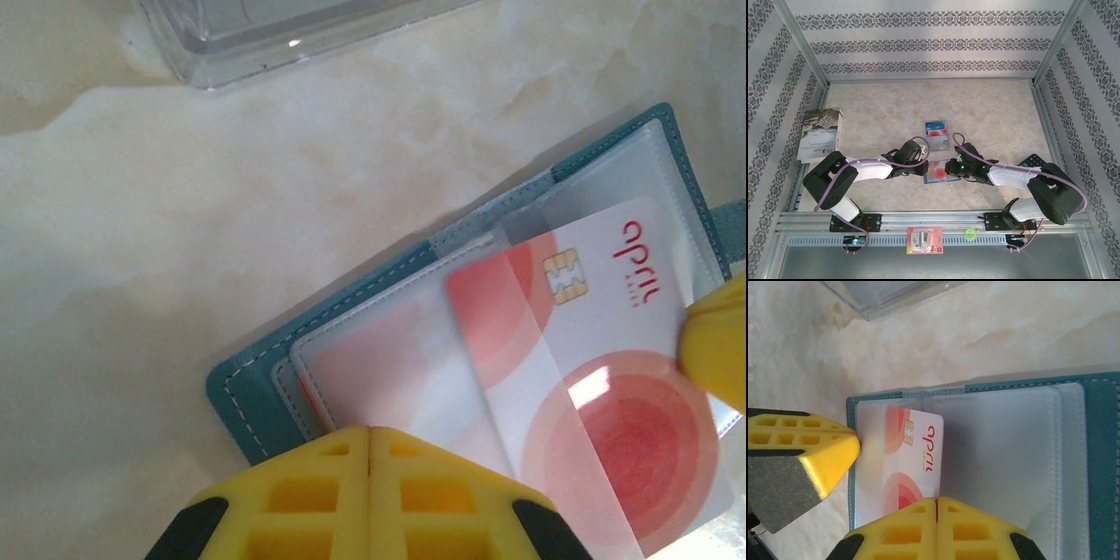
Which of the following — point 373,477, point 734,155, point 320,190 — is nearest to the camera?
point 373,477

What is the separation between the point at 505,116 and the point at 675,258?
68mm

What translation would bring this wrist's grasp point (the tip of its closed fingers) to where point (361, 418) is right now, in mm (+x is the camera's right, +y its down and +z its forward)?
(-1, -7, 1)

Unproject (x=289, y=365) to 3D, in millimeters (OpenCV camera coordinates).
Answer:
(-15, 16, 92)

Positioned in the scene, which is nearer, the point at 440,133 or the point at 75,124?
the point at 75,124

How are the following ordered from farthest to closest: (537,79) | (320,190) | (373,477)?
(537,79) → (320,190) → (373,477)

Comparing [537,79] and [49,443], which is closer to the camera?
[49,443]

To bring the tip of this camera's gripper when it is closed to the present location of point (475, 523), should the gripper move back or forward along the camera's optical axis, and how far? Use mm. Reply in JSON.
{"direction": "back", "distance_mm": 35}

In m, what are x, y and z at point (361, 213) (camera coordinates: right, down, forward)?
(-0.001, -0.016, 0.103)

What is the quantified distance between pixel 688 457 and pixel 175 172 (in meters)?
0.139

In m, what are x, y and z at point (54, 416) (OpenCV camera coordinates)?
(-0.053, 0.023, 0.077)

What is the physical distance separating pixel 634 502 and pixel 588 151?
96 mm

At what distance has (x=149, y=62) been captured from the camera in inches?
3.36

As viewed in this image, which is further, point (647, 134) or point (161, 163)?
point (647, 134)

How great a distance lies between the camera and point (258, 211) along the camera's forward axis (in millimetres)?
93

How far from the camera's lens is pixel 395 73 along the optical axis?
0.108 m

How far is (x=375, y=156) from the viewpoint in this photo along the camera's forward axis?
0.105 metres

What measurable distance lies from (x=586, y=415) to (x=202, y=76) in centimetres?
11.2

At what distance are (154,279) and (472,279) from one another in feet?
0.212

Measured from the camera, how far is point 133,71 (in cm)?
8.4

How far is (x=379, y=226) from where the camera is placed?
0.105m

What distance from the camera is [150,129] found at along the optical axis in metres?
0.085

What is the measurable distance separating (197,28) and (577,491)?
0.432ft

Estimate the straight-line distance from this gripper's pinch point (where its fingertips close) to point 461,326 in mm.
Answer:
33

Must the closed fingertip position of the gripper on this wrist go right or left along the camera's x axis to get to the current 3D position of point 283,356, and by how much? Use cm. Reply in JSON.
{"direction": "left", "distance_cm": 1.7}

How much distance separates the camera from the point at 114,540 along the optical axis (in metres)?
0.080

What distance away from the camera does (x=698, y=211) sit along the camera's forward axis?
5.62 inches
